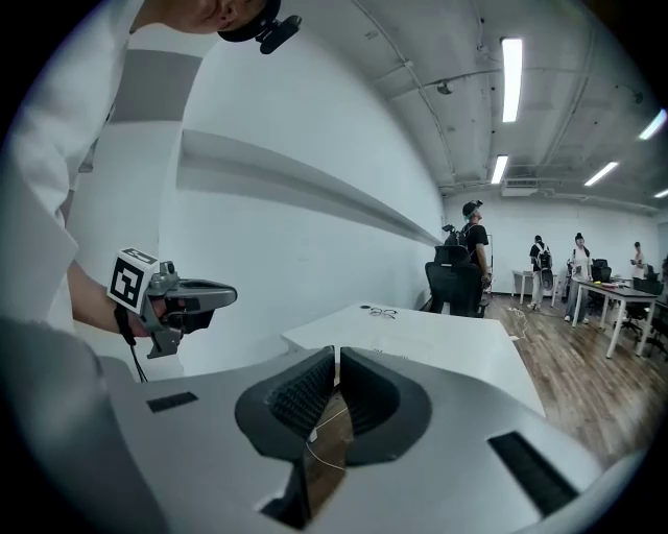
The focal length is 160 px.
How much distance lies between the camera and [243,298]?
0.614 m

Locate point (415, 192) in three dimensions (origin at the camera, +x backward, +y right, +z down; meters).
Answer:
(-1.908, 1.083, -1.035)

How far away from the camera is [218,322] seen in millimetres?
533

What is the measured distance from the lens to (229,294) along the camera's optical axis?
215 millimetres

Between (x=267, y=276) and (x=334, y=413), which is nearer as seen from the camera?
(x=267, y=276)

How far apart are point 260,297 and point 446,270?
4.809ft

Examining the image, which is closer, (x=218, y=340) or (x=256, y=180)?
(x=218, y=340)

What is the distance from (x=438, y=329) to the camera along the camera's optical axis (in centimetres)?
58.3

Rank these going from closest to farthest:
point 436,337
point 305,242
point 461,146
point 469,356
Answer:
point 469,356 < point 436,337 < point 305,242 < point 461,146

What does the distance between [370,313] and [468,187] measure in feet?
17.185

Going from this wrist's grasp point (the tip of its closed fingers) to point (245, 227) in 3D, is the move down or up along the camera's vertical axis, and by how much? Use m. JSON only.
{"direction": "up", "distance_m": 0.224}

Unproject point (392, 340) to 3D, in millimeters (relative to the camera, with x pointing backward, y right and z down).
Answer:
(-528, 205, 265)

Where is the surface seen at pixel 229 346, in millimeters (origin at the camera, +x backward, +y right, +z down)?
(-559, -461, 338)

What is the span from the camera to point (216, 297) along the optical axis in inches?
7.81

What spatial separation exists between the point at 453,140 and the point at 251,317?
3.995 metres

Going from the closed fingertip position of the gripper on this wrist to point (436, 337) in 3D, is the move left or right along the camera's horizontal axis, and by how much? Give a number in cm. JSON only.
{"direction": "right", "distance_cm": 39.0}

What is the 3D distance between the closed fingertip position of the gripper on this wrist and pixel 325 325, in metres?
0.620

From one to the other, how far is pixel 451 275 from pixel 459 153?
321.6 cm

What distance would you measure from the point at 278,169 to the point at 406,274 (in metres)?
1.995

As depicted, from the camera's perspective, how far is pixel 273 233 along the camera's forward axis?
0.708 m

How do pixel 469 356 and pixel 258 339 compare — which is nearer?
pixel 469 356

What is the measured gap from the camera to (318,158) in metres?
0.673

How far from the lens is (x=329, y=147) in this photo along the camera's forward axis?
2.366ft

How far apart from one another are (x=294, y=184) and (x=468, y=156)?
4.080 m

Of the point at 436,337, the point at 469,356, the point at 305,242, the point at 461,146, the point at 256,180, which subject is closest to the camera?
the point at 469,356

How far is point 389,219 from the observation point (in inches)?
63.70

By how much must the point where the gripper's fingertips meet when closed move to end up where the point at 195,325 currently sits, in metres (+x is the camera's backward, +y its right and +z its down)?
(-0.099, -0.231, 0.045)
